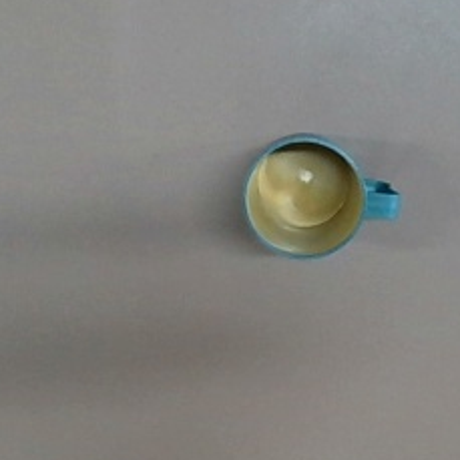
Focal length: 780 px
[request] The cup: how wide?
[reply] 3.8 inches
